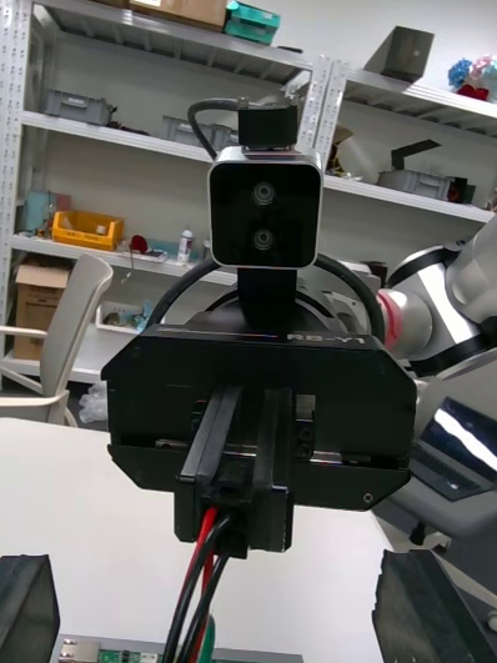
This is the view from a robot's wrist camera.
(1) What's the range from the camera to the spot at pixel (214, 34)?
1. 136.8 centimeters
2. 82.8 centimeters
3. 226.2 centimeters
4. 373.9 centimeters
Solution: 3. 226.2 centimeters
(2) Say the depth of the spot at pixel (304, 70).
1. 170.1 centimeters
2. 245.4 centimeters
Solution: 2. 245.4 centimeters
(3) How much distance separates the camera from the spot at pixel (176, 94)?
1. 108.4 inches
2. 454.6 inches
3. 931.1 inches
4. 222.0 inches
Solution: 1. 108.4 inches
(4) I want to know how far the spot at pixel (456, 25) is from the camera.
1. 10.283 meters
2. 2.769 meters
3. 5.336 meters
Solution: 2. 2.769 meters
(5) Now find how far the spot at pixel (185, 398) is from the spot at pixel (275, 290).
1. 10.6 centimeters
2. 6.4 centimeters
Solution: 2. 6.4 centimeters
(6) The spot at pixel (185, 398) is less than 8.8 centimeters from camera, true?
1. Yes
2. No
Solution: 2. No
